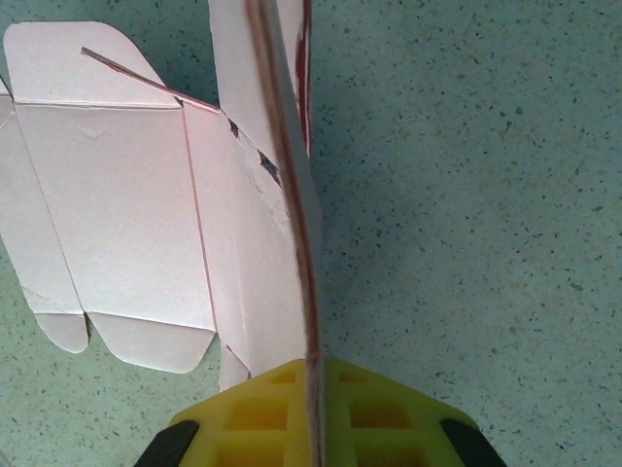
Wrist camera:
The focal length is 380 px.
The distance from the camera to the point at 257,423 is 72 millimetres.
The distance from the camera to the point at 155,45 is 241 millimetres.
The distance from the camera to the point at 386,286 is 240 millimetres.
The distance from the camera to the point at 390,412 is 70 millimetres.
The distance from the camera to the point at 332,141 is 233 millimetres.
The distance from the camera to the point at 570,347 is 228 millimetres.
